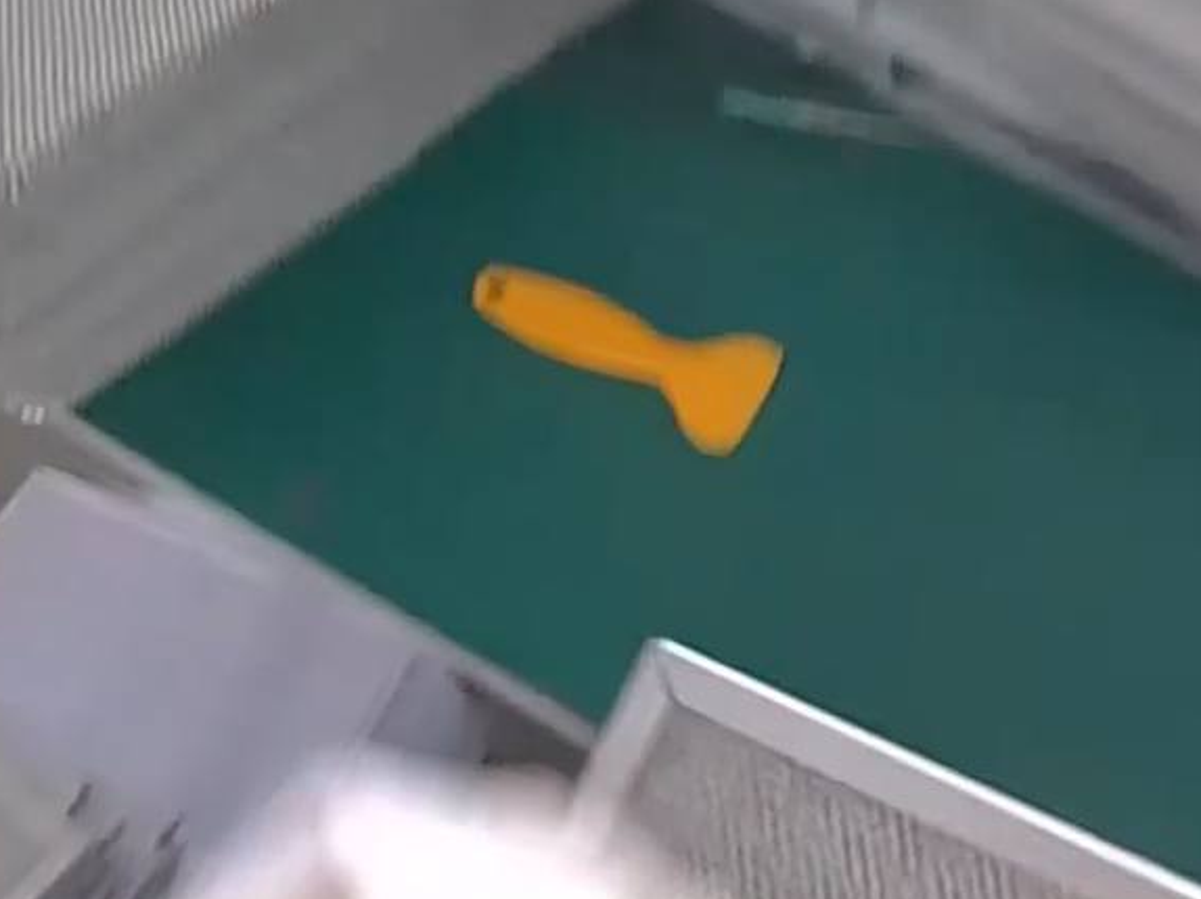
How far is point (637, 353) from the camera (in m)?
0.48
